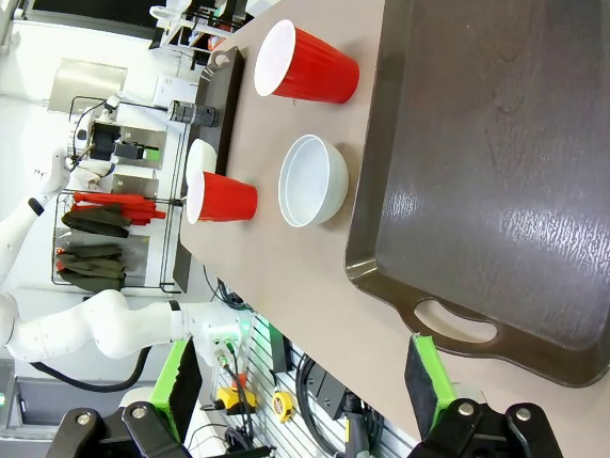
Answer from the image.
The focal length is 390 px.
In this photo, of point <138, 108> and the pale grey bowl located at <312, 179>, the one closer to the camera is the pale grey bowl located at <312, 179>.
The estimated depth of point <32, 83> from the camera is 3.36 meters.
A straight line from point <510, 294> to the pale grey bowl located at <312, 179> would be 0.31 meters long.
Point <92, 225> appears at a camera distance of 3.78 meters.
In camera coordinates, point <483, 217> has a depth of 0.30 meters.
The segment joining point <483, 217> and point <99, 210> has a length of 4.28 meters.
